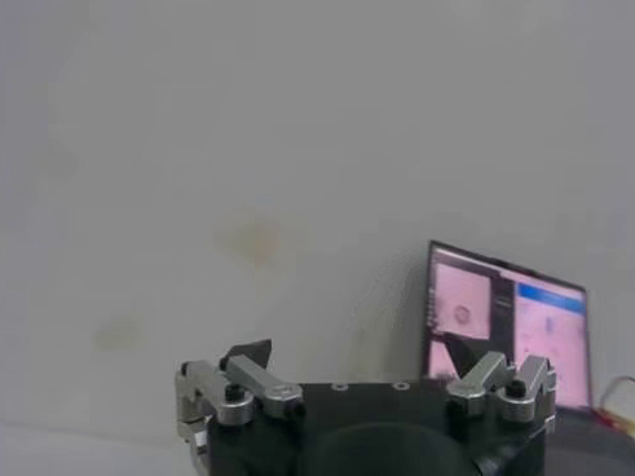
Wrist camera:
Looking through the camera, the laptop seen at column 508, row 321 is about 73.5 cm away.
Straight-line distance, the laptop seen at column 508, row 321 to the surface at column 97, row 299: 65.9 cm.
The segment joining the surface at column 248, row 413 and the surface at column 52, row 161 has a length of 57.9 cm.
Seen from the camera, the surface at column 282, row 370 lies at a depth of 69.0 cm.
Going straight from the surface at column 317, row 274 to the surface at column 282, row 370 covers 16.3 cm.
Looking through the camera, the surface at column 97, row 299 is about 61.5 cm away.
